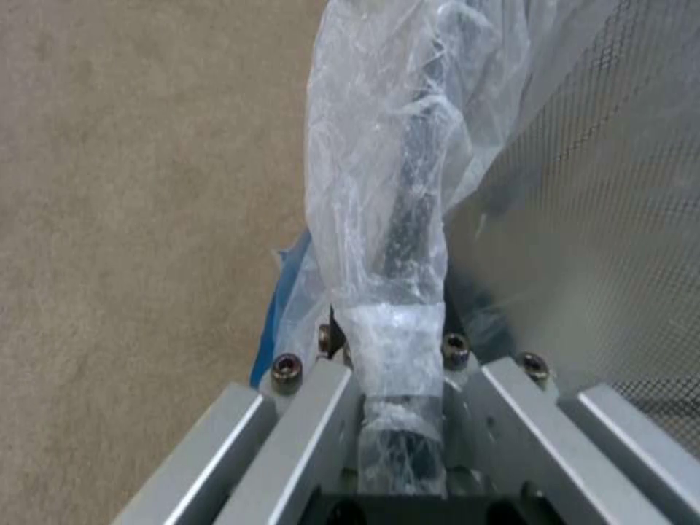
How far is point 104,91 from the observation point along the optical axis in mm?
493

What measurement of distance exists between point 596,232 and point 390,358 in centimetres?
17.2

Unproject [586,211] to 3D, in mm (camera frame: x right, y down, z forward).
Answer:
(135, -23, 206)

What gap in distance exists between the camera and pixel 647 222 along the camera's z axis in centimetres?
18.5

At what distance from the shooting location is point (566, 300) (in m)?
0.229

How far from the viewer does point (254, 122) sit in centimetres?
49.9

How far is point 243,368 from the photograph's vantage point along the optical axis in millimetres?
386

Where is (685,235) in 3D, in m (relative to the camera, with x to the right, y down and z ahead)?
(0.161, -0.011, 0.173)

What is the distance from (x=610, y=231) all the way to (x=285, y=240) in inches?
13.11

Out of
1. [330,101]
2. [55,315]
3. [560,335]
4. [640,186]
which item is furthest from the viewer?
[55,315]

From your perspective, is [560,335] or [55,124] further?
[55,124]

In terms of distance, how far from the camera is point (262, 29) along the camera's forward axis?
0.564m

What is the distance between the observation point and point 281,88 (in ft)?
1.722

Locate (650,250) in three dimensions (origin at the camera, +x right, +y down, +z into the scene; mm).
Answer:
(156, -6, 187)

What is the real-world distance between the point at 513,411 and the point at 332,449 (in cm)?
4.0

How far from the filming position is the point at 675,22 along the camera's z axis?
0.496 feet

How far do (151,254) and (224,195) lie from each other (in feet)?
0.333

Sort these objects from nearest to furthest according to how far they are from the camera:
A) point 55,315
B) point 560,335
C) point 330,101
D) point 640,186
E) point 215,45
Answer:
point 330,101
point 640,186
point 560,335
point 55,315
point 215,45

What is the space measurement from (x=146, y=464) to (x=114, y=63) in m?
0.428

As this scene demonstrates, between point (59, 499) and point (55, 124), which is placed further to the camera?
point (55, 124)

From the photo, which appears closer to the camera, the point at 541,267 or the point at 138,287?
the point at 541,267

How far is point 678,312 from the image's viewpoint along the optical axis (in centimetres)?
18.2

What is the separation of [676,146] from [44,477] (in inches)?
20.25
